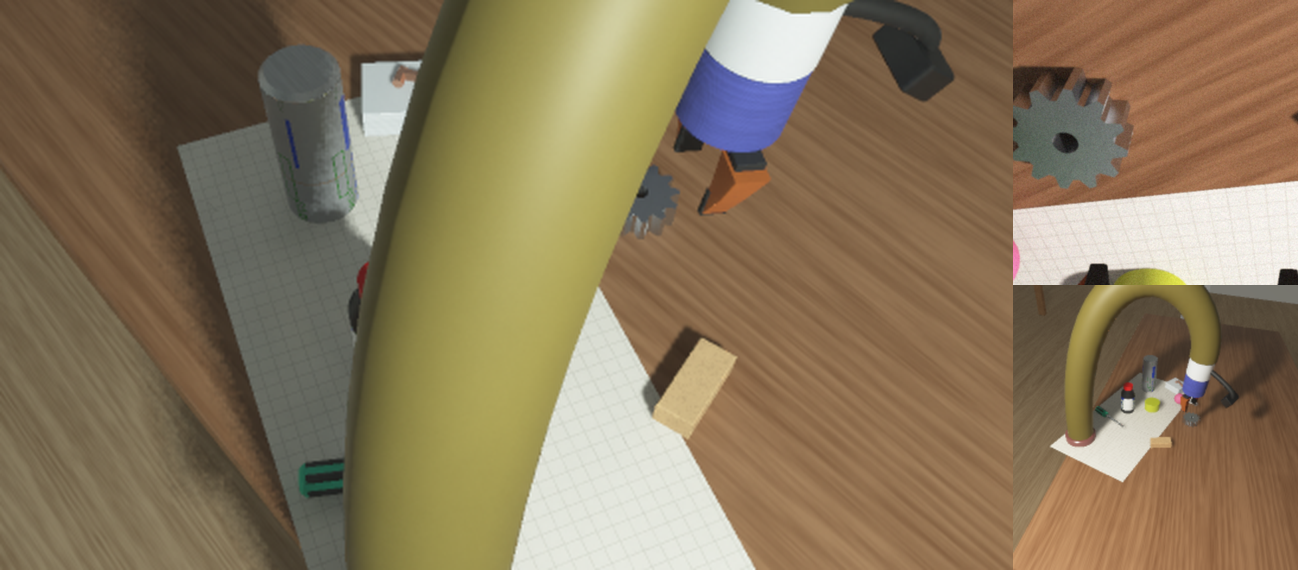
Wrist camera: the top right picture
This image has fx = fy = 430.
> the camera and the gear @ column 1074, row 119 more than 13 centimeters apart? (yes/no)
yes
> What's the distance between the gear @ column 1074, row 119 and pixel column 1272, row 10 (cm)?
9.9
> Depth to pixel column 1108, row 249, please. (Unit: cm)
27.8
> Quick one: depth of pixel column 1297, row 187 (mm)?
233
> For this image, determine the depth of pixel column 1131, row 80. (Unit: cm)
20.2
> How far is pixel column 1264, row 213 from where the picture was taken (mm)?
247
